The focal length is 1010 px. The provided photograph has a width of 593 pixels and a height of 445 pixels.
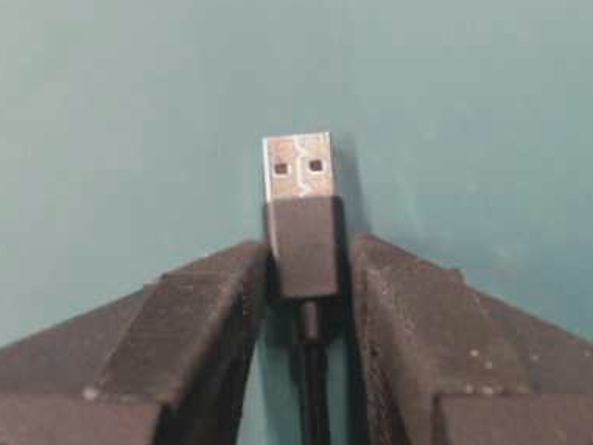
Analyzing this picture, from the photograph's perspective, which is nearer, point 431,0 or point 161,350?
point 161,350

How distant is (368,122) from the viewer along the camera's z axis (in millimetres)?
162

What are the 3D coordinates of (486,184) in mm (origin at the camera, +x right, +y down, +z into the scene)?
(29, -6, 156)

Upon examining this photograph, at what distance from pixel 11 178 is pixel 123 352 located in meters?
0.079

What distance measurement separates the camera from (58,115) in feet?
0.553

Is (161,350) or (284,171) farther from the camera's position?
(284,171)

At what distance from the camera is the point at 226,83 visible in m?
0.166

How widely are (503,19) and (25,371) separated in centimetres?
10.3

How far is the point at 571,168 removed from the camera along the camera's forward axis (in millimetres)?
155

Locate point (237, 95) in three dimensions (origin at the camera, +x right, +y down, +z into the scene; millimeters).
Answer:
(-10, -21, 165)

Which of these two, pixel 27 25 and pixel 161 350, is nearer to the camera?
pixel 161 350

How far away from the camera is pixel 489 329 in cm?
10.3

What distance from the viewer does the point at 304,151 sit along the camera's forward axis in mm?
167

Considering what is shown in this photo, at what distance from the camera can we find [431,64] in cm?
16.2

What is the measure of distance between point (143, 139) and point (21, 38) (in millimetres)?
29

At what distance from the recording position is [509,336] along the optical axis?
100 millimetres

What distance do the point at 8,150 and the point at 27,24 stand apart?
2.3cm

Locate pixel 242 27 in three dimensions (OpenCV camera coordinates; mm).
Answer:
(-9, -32, 168)

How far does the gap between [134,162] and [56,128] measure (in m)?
0.015

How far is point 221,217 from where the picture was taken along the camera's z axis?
160mm

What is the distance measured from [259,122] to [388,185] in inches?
0.93
